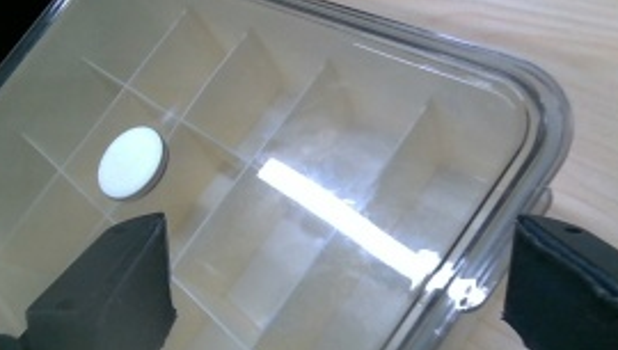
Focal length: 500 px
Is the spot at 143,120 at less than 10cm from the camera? No
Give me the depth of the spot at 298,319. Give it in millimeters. 211mm
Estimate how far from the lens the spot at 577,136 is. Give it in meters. 0.229m
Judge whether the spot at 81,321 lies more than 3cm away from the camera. Yes
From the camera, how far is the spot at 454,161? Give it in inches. 9.4in
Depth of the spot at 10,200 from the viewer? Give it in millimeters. 299mm
